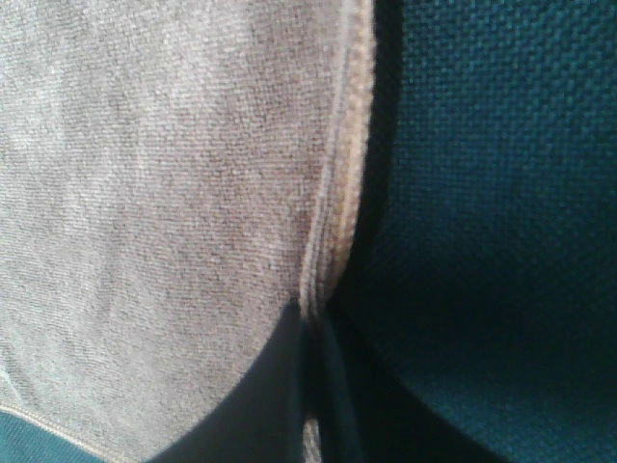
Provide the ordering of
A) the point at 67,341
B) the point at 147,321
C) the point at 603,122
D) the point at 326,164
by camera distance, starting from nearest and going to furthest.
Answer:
the point at 603,122, the point at 326,164, the point at 147,321, the point at 67,341

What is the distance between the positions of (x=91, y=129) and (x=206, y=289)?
2.17 inches

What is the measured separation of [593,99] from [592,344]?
0.142 ft

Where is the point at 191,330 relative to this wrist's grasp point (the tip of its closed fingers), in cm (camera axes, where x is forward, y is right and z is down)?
(1.9, -3.4, 0.2)

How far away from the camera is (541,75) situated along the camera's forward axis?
80mm

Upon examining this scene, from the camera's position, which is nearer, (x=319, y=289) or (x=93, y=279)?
(x=319, y=289)

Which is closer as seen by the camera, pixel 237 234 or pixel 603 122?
pixel 603 122

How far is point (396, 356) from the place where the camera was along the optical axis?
10.7 cm

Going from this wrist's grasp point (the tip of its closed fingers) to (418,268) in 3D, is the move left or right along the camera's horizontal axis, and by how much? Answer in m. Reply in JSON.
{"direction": "right", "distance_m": 0.023}

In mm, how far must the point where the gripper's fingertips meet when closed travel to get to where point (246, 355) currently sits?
21

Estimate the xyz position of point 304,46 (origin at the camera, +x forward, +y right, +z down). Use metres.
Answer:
(0.099, -0.001, -0.034)

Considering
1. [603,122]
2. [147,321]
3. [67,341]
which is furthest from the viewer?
[67,341]

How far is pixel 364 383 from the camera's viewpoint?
0.081 m

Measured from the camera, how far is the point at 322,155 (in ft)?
0.337

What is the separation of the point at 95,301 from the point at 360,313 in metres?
0.093

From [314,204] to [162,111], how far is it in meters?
0.047

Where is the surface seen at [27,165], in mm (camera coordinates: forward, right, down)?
(153, -88, -15)

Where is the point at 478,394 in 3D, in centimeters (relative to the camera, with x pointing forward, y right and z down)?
(10.1, 3.5, 3.7)

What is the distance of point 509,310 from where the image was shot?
9.3cm

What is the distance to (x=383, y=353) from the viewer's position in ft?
0.355

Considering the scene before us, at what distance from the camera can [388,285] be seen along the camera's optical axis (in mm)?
104

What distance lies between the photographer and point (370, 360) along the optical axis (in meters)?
0.088

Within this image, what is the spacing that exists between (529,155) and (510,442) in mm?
59

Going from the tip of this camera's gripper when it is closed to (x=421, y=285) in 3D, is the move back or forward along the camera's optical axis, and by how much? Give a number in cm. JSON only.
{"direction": "back", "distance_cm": 2.0}

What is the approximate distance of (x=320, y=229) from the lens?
106mm

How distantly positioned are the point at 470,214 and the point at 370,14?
0.137 feet

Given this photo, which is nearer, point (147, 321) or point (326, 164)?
point (326, 164)
